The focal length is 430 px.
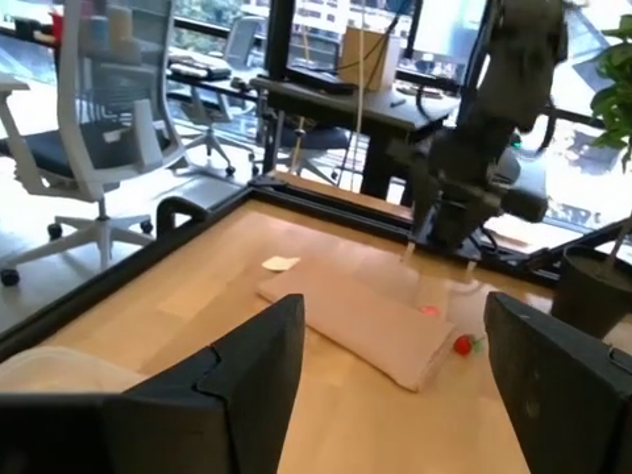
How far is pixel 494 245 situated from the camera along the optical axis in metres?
0.727

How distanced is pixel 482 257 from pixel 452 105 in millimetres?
851

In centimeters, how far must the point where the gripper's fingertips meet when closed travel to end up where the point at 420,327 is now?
42.5

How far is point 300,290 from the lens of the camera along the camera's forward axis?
1.838 feet

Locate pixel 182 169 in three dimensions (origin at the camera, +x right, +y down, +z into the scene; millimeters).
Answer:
(-899, -461, 2991)

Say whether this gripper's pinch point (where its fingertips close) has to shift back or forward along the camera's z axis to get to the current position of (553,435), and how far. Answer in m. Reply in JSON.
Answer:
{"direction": "back", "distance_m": 0.037}

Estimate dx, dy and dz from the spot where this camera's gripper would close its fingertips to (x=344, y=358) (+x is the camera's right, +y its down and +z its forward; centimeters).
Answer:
(1.2, 11.5, 36.4)

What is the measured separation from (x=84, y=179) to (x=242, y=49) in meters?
1.801

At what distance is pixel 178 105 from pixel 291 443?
2980 millimetres

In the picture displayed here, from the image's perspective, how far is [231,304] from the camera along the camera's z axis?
52.7cm

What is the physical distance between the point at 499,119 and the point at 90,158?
146.7cm

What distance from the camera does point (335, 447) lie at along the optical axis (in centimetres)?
37.2

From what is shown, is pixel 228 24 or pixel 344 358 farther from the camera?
pixel 228 24

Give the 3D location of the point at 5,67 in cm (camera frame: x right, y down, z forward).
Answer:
(-260.0, -142.6, 383.0)

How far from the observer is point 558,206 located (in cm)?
303.0

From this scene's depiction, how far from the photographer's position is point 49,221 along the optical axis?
7.221 ft

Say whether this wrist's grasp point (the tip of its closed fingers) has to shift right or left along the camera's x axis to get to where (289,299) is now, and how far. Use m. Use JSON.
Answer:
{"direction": "left", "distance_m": 0.027}

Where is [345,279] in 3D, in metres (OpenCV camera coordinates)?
(0.043, 0.060, 0.598)

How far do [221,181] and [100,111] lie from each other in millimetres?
1425

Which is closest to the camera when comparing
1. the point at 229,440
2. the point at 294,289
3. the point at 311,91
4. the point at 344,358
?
the point at 229,440

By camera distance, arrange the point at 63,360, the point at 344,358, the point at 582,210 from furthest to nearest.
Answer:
1. the point at 582,210
2. the point at 344,358
3. the point at 63,360

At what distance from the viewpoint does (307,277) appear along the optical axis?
0.594 metres

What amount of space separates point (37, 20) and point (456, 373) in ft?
8.660

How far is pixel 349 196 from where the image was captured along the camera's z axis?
2.838 feet

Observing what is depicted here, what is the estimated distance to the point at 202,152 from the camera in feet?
10.483

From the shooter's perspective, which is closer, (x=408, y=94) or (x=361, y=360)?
(x=361, y=360)

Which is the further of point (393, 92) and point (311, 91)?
point (393, 92)
